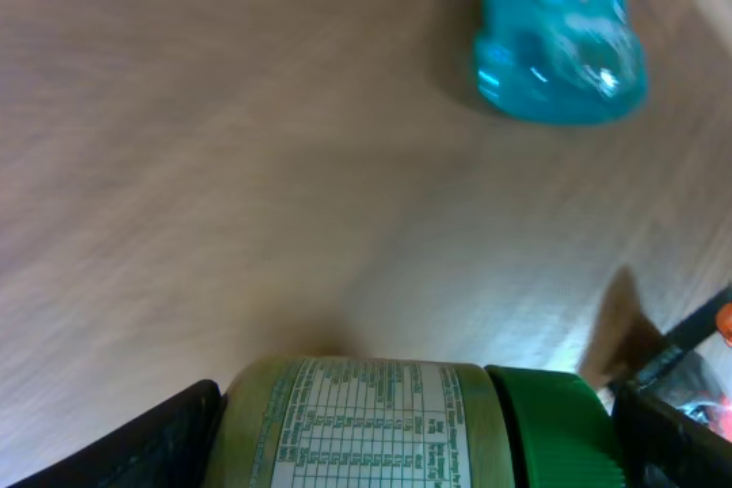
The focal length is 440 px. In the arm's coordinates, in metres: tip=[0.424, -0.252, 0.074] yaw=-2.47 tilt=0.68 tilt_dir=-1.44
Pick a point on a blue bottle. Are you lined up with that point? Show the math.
Blue bottle: pixel (559, 61)
Where the gripper would land if lowered vertically: (336, 360)
Error right in the picture ≈ 0.085 m
Error up in the picture ≈ 0.126 m
Picture right, in the arm's axes = (cos(yaw), sin(yaw)) = (cos(-2.47), sin(-2.47)) = (-0.783, -0.622)
Picture up, in the arm's axes = (-sin(yaw), cos(yaw)) = (0.622, -0.783)
Move = error right * picture right + error up * picture up = 0.085 * (-0.783, -0.622) + 0.126 * (0.622, -0.783) = (0.012, -0.152) m
Goal = tip + move = (0.424, -0.252) + (0.012, -0.152) = (0.436, -0.404) m
Distance to move = sqrt(0.012^2 + (-0.152)^2) = 0.152 m
Lined up (within 0.02 m)? 0.152 >= 0.02, so no
